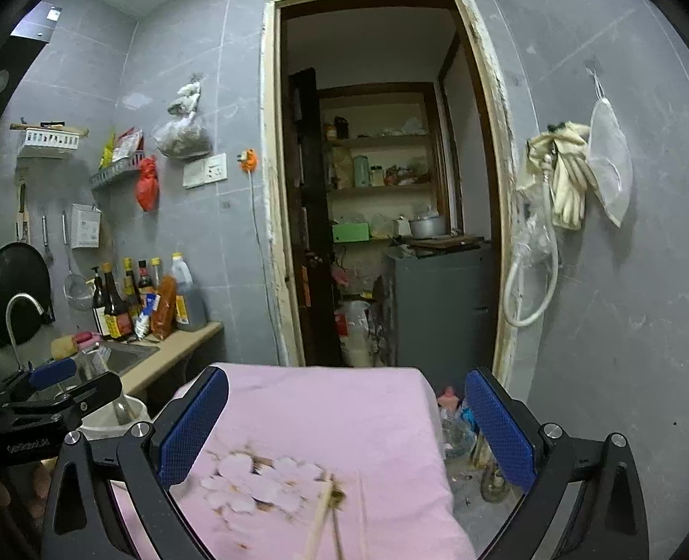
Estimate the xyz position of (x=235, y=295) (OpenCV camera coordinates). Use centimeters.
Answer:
(-35.0, 4.8, 85.5)

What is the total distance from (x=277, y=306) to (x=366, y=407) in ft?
1.67

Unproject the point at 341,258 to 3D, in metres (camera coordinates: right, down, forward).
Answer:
(-0.018, -0.159, 2.062)

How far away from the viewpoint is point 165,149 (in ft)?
2.25

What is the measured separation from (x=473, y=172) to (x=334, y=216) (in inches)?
42.43

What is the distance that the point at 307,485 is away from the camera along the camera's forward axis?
0.27 meters

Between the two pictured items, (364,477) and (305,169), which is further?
(305,169)

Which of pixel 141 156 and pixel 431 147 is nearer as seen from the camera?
pixel 141 156

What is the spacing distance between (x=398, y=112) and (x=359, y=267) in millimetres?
1257

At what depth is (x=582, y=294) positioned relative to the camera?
1.712 ft

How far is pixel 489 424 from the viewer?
0.265ft

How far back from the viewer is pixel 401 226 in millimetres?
1921

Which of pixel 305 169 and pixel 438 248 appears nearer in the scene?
pixel 438 248

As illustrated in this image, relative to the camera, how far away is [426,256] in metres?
1.13

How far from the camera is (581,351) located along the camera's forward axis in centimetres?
51.5

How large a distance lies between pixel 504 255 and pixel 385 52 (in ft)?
5.16

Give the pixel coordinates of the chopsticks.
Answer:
(317, 522)

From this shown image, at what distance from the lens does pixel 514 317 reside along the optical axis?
2.462 feet

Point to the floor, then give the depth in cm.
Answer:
(472, 507), 71.9 cm
